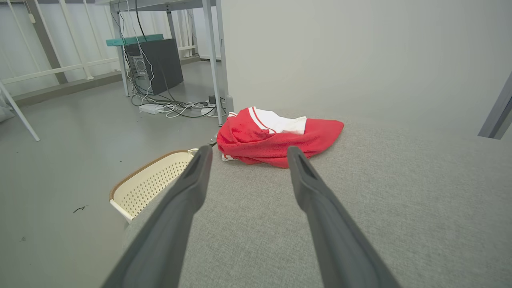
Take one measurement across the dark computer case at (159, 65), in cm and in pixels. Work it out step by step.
True size ≈ 47.2 cm
Endpoints: (131, 71), (179, 62)
Apparent size = √((179 − 131)² + (71 − 62)²) = 49 px
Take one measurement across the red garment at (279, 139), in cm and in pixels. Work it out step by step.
True size ≈ 18.2 cm
Endpoints: (219, 131), (329, 146)
Apparent size = √((329 − 219)² + (146 − 131)²) = 111 px
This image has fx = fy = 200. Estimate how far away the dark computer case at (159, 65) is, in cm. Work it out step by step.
Depth = focal length × true size ÷ apparent size = 200 × 47.2 ÷ 49 = 192.7 cm
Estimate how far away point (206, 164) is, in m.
0.089
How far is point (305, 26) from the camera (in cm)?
70.0
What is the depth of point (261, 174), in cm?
29.5
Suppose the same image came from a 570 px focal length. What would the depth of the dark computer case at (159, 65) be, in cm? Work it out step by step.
Depth = focal length × true size ÷ apparent size = 570 × 47.2 ÷ 49 = 549.1 cm
